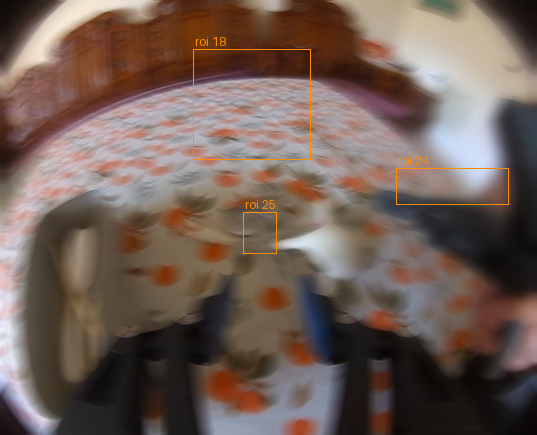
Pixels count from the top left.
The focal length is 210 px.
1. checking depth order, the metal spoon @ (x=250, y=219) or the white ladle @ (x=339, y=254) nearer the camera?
The white ladle.
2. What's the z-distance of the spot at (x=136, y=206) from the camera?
20.4 centimetres.
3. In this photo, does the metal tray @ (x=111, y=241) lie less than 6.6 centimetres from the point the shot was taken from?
No.
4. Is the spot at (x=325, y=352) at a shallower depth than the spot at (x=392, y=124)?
Yes.
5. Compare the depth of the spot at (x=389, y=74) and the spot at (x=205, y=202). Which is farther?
The spot at (x=389, y=74).
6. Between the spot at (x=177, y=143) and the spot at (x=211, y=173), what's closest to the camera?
The spot at (x=211, y=173).
